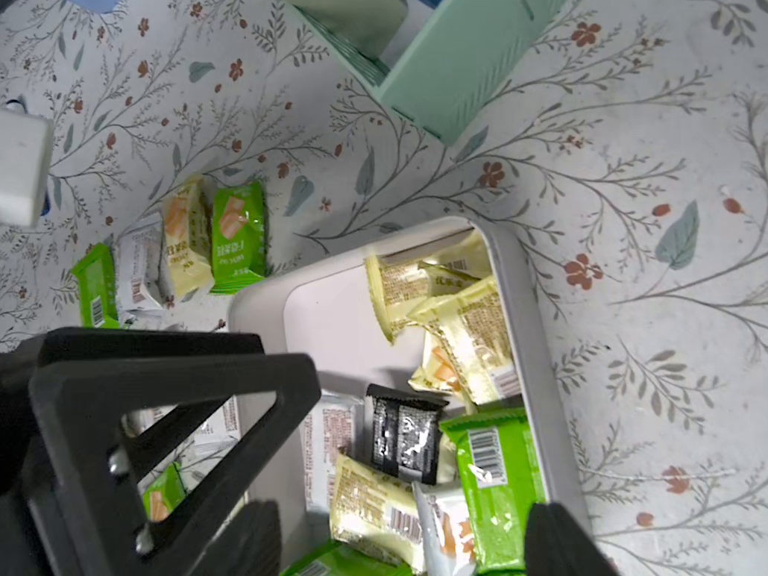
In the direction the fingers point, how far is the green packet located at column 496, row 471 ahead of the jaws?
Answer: Roughly 0.110 meters.
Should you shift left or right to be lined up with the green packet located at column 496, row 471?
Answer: Right.
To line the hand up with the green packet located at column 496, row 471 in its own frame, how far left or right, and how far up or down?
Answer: 0.043 meters to the right and 0.115 meters down.
